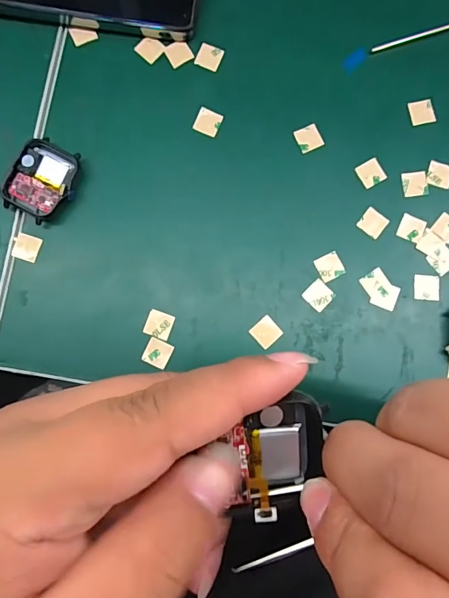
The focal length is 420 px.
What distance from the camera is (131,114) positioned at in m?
0.265

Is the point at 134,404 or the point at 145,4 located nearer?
the point at 134,404

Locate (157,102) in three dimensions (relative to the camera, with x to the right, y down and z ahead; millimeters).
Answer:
(-43, -125, 266)

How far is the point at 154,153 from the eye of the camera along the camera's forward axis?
0.864 ft

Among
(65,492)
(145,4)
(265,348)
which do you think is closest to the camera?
(65,492)

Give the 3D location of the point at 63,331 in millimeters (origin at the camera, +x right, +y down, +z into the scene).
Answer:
(-97, 19, 251)

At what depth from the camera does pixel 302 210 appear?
10.33 inches

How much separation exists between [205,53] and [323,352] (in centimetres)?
20.5

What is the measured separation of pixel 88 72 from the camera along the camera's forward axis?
268 mm

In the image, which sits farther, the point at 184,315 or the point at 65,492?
the point at 184,315

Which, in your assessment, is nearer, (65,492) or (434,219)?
(65,492)

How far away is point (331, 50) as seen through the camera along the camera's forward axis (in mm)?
273

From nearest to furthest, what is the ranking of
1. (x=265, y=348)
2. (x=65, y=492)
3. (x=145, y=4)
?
1. (x=65, y=492)
2. (x=265, y=348)
3. (x=145, y=4)

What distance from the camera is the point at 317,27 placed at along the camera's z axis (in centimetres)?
27.4

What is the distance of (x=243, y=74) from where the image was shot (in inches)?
10.63

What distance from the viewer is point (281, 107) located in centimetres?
26.9

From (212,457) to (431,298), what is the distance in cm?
19.5

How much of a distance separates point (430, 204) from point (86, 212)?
0.706 ft

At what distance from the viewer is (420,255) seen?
0.852ft

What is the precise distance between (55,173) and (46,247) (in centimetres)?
4.6

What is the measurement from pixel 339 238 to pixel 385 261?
0.103ft

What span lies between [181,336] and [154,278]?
0.039m

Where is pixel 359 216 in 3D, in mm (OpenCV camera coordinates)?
(84, -52, 262)
